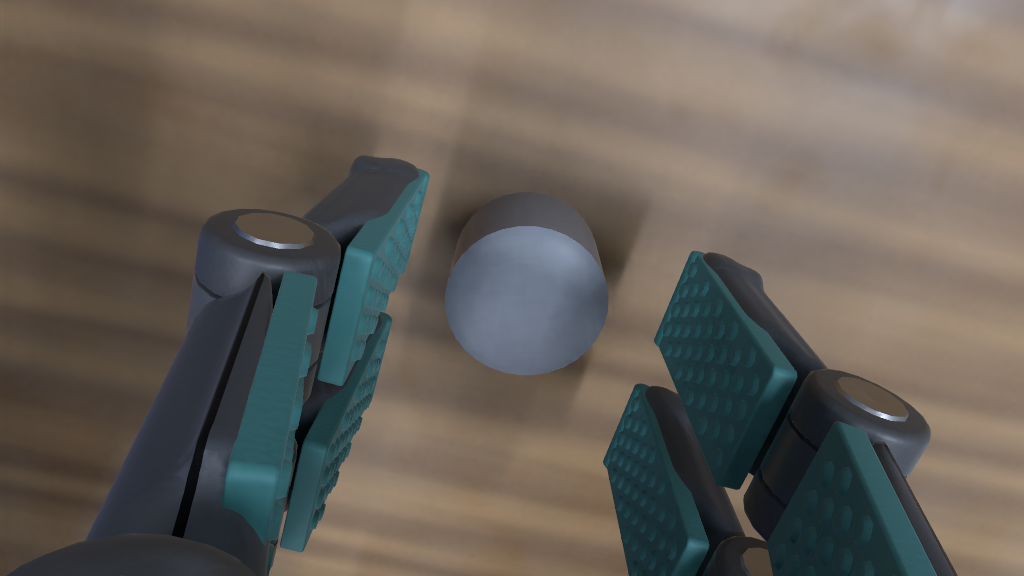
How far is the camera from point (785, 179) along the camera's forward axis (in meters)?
0.17

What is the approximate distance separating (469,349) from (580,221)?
0.04 meters

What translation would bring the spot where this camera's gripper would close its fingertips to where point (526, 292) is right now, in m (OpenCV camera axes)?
(0.001, -0.013, 0.020)

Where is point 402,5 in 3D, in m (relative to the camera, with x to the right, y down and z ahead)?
(-0.023, -0.059, 0.152)

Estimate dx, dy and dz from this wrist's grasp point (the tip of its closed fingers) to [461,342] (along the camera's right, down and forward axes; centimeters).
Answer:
(-1.3, -0.3, 2.6)

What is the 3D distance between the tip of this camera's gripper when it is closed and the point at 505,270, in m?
0.03

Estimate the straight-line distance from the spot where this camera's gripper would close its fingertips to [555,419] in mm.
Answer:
67

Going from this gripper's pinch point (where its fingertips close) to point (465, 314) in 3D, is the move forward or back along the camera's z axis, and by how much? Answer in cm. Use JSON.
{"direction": "forward", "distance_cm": 2.2}

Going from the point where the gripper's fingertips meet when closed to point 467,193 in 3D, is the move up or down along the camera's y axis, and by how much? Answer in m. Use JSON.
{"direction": "up", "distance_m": 0.036}

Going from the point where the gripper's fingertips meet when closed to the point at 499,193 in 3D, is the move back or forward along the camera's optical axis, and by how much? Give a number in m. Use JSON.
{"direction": "forward", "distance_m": 0.039}

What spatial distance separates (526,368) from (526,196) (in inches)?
1.53

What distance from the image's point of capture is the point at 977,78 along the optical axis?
0.512 feet

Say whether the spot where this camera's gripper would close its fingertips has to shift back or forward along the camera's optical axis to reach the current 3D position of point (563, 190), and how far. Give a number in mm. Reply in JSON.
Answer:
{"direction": "forward", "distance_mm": 39}

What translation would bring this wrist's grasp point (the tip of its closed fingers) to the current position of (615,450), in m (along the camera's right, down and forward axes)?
(0.019, 0.019, 0.020)

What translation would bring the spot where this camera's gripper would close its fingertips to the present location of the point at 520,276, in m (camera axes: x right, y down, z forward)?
(0.000, -0.017, 0.018)

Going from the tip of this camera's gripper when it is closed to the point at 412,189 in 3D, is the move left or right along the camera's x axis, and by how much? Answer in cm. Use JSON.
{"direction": "left", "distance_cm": 1.8}

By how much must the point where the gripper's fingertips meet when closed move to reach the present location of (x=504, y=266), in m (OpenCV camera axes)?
(-0.003, -0.019, 0.017)

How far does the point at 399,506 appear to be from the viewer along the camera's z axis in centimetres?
20.3

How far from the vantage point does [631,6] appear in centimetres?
15.2

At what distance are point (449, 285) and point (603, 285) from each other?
0.03 m
